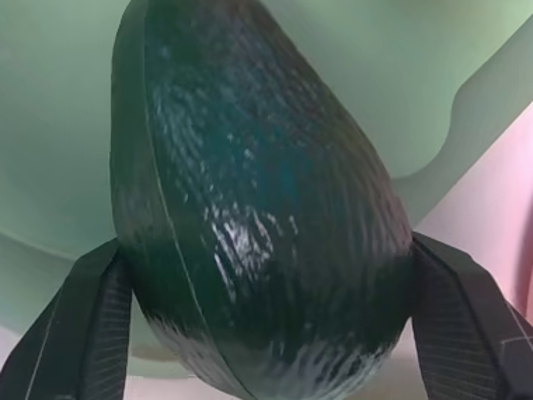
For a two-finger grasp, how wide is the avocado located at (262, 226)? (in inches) Close to 2.0in.
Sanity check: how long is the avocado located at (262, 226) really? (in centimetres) About 8.1cm, I think.
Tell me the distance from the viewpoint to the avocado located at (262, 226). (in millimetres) It's 90mm away.
